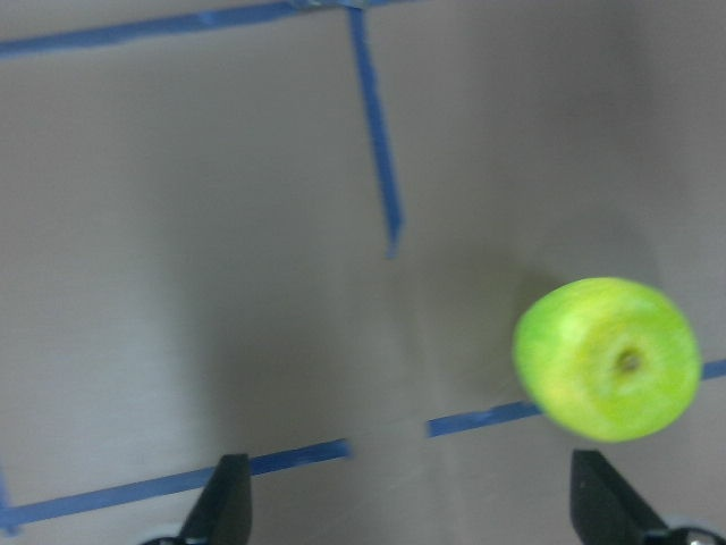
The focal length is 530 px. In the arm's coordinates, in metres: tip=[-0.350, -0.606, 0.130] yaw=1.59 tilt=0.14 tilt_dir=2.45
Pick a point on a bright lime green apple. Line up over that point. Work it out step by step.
Bright lime green apple: pixel (608, 360)
Going straight down, the gripper lands at: (368, 376)
Offset right in the picture ≈ 0.107 m
Offset up in the picture ≈ 0.015 m
Picture right, in the arm's axes = (cos(yaw), sin(yaw)) = (cos(1.59), sin(1.59)) = (-0.019, 1.000)
Picture up, in the arm's axes = (-sin(yaw), cos(yaw)) = (-1.000, -0.019)
Move = offset right × picture right + offset up × picture up = 0.107 × (-0.019, 1.000) + 0.015 × (-1.000, -0.019) = (-0.017, 0.107) m
New position = tip + move = (-0.350, -0.606) + (-0.017, 0.107) = (-0.367, -0.499) m
Length of the move = √((-0.017)² + 0.107²) = 0.108 m
Lined up before the move (within 0.02 m)? 0.108 ≥ 0.02, so no
